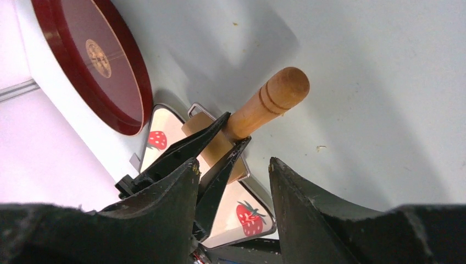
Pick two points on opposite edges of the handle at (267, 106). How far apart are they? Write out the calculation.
Real size ≈ 2.6 cm
Edges: (256, 92), (276, 117)
Apparent size = √((276 − 256)² + (117 − 92)²) = 32 px
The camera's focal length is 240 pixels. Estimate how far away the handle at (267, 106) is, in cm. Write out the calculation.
Distance from the camera = focal length × real size / apparent size = 240 × 2.6 / 32 = 19.5 cm
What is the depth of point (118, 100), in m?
0.478
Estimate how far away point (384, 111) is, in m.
0.181
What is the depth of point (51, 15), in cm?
44.5
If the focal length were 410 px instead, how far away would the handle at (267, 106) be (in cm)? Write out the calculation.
Distance from the camera = focal length × real size / apparent size = 410 × 2.6 / 32 = 33.3 cm
